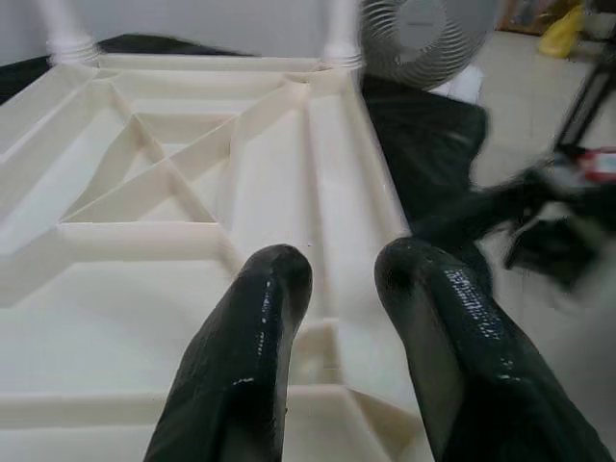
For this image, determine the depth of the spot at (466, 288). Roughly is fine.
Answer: Around 7 centimetres.
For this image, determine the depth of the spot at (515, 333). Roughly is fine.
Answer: Around 6 centimetres.
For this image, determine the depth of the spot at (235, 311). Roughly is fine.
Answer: Around 7 centimetres.
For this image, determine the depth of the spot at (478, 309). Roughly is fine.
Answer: Around 6 centimetres.
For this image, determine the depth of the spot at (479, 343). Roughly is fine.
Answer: Around 6 centimetres.
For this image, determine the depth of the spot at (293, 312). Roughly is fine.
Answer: Around 9 centimetres.
